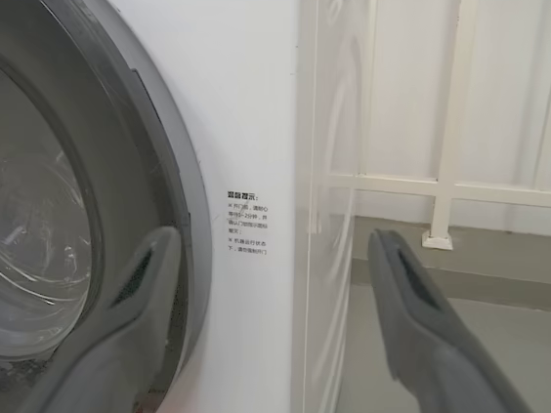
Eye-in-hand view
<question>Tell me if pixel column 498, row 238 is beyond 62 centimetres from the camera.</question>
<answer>Yes.</answer>
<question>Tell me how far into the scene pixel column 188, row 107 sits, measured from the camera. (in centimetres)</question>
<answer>~32.1 centimetres.</answer>
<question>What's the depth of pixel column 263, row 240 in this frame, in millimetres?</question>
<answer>~338 millimetres.</answer>
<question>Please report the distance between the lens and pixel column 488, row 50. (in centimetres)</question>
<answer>~118.1 centimetres.</answer>
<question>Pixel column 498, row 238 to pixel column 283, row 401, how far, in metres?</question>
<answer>~1.116 metres.</answer>
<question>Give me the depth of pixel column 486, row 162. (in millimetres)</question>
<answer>~1262 millimetres.</answer>
